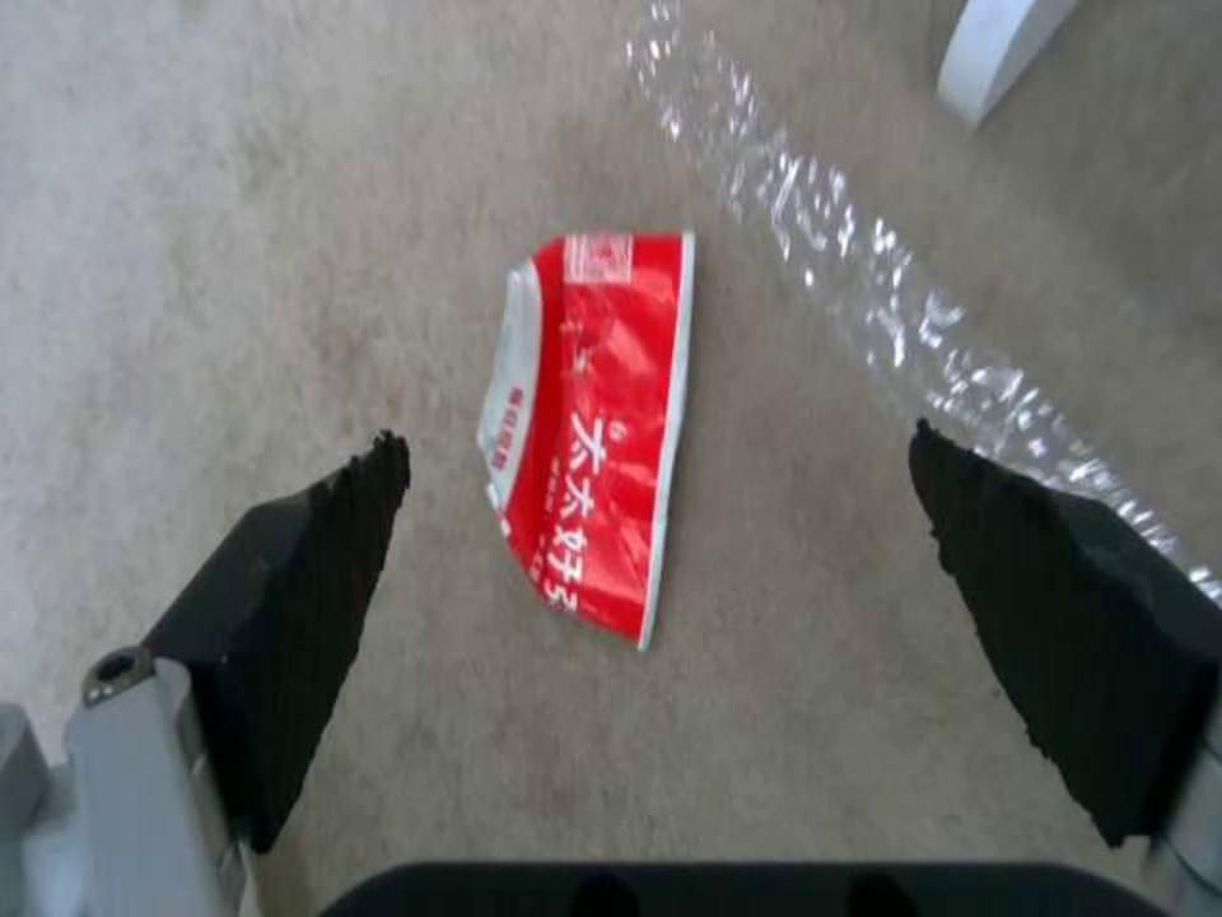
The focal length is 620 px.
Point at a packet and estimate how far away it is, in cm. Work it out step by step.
Pixel: (592, 427)
Edge pixels: (481, 416), (679, 443)
Size in the image = √((679 − 481)² + (443 − 416)²) = 200 px
Real size ≈ 9.5 cm
Depth = focal length × real size / size in the image = 620 × 9.5 / 200 = 29.4 cm
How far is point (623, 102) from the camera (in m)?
0.352
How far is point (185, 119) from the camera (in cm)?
52.5
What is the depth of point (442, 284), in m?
0.386
